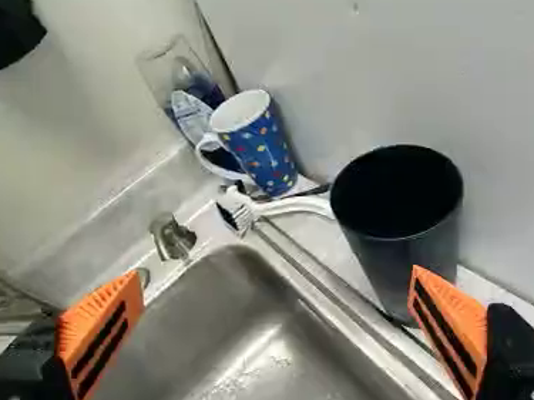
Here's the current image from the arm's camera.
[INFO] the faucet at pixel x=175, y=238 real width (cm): 6.5
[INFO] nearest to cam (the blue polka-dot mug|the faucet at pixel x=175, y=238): blue polka-dot mug
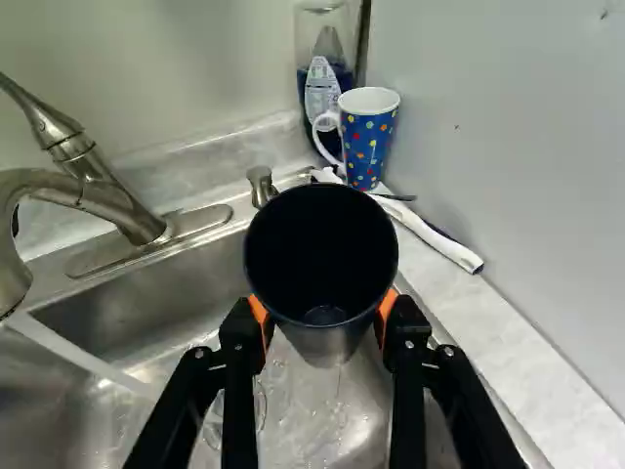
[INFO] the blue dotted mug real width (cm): 12.2
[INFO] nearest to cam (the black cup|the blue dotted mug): black cup
